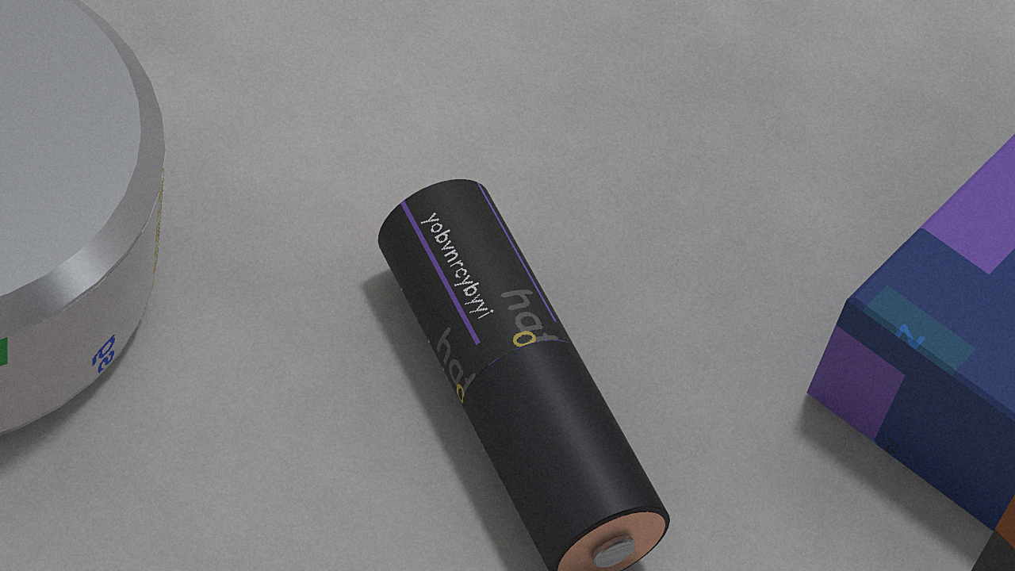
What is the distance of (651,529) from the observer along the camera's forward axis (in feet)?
1.31

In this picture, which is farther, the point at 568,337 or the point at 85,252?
the point at 568,337

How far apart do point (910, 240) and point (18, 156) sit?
148 mm

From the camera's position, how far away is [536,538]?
39.8cm

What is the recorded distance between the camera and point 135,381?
41.7cm

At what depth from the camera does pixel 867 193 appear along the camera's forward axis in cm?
46.7

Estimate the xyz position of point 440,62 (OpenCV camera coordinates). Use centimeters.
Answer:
(-1.3, -4.2, 47.1)

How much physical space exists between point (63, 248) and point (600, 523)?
0.09m

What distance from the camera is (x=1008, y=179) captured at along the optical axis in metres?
0.44

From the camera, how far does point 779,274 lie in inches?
17.80

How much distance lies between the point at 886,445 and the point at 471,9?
11.9 centimetres

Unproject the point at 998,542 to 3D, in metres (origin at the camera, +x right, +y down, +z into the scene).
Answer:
(0.057, 0.030, 0.291)

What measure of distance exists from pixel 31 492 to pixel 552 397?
0.276 ft

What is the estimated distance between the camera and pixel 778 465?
42.6 cm

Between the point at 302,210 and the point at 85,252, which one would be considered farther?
the point at 302,210

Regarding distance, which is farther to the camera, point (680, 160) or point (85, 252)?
point (680, 160)

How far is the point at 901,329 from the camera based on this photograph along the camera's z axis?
0.41 metres
